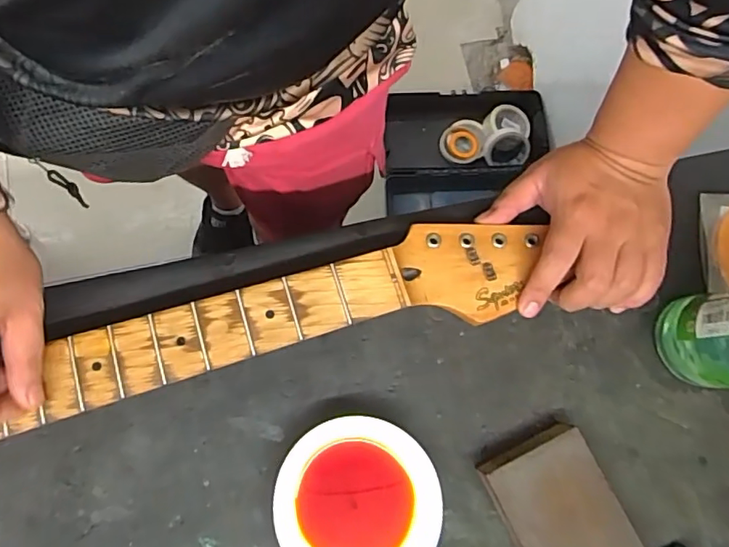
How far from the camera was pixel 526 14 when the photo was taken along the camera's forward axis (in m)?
1.19

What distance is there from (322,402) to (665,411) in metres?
0.24

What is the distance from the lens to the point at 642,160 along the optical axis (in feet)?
1.28

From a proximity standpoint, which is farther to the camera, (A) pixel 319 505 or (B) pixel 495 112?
(B) pixel 495 112

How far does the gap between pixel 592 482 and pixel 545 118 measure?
0.97 metres

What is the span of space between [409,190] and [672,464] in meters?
0.86

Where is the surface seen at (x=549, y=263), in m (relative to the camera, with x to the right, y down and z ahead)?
(0.121, -0.008, 0.372)

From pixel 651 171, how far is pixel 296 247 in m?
0.26

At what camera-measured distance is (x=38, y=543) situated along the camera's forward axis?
0.35m

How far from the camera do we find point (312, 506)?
0.37 m

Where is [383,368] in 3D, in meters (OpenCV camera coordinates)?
(0.012, 0.066, 0.394)

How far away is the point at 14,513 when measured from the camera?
0.35 meters

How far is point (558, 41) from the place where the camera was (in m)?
1.11

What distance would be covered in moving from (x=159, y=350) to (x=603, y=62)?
99.0cm

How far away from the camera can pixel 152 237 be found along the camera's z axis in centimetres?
110.0

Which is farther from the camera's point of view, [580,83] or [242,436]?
[580,83]

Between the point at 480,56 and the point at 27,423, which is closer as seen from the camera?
the point at 27,423

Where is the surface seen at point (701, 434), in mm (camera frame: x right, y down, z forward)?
(233, 110, 408)

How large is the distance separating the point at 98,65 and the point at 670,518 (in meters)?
0.46

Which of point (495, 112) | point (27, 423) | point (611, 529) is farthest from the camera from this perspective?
point (495, 112)

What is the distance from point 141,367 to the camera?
345mm

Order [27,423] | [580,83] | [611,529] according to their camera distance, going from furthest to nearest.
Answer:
[580,83] > [611,529] > [27,423]

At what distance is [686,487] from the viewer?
1.317 feet
